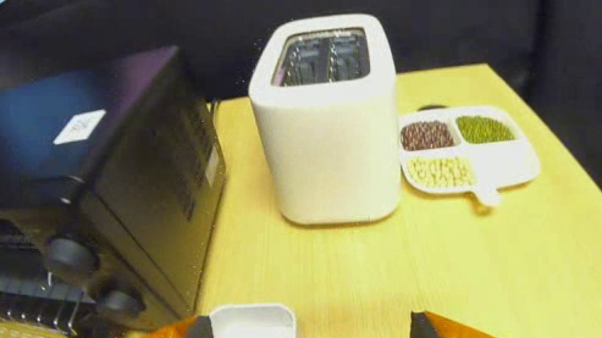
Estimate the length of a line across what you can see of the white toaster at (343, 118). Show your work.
True size ≈ 11.3 cm
Edges: (257, 125), (398, 115)
Apparent size = √((398 − 257)² + (125 − 115)²) = 141 px
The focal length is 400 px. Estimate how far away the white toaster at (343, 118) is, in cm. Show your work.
Depth = focal length × true size ÷ apparent size = 400 × 11.3 ÷ 141 = 32.1 cm
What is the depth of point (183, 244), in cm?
30.9
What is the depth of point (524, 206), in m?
0.342
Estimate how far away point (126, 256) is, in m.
0.228
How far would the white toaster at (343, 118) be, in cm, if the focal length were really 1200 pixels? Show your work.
Depth = focal length × true size ÷ apparent size = 1200 × 11.3 ÷ 141 = 96.2 cm
